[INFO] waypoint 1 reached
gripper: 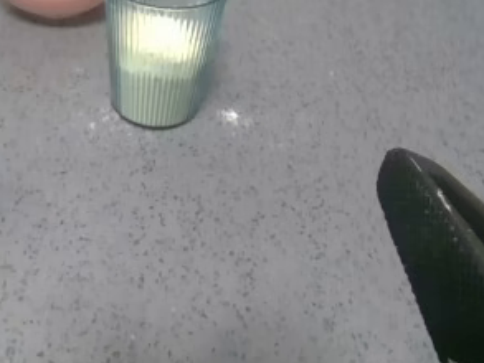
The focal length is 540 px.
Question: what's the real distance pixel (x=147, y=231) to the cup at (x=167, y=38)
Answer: ~12.6 centimetres

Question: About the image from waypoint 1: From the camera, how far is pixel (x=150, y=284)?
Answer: ~31.9 centimetres

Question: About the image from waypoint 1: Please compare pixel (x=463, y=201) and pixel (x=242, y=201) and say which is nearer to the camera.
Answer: Pixel (x=463, y=201)

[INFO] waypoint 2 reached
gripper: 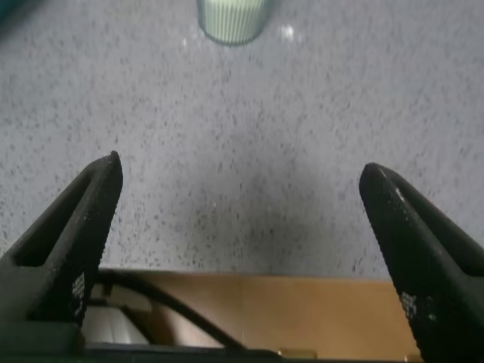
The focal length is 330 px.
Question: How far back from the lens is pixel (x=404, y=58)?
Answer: ~35.7 centimetres

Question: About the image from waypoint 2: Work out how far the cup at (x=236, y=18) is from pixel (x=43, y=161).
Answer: ~22.1 centimetres

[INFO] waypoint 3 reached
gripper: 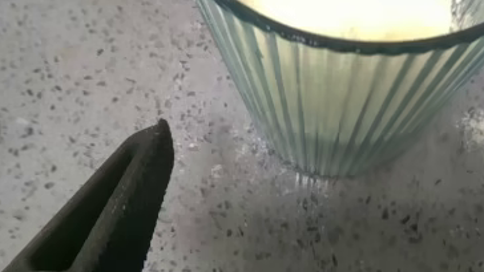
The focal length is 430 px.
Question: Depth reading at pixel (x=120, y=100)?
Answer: ~19.7 centimetres

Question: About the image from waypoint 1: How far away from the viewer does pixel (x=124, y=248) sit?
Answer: ~33.2 centimetres

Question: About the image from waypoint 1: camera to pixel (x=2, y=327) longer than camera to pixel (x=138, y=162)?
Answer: No

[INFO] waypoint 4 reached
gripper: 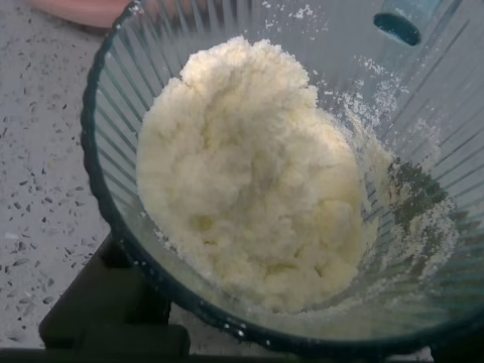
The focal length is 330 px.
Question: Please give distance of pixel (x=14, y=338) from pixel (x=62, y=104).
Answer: ~11.0 centimetres

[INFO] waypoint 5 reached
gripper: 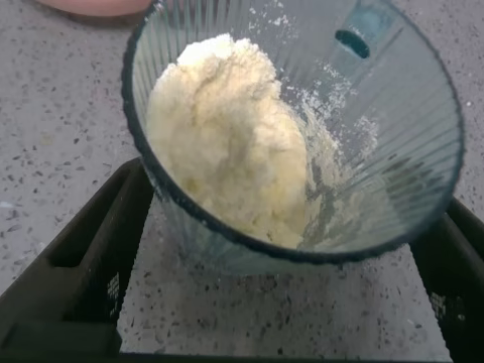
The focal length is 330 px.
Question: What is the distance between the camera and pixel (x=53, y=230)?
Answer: ~15.6 centimetres

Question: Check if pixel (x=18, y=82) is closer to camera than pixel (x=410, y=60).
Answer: No

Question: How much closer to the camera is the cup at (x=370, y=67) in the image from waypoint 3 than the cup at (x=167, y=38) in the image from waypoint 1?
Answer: 27.2 centimetres

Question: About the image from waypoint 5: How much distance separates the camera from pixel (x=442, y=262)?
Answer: ~9.0 centimetres

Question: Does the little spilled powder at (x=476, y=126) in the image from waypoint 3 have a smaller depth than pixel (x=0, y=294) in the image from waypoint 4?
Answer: No

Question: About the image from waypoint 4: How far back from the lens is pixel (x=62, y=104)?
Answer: ~17.5 centimetres

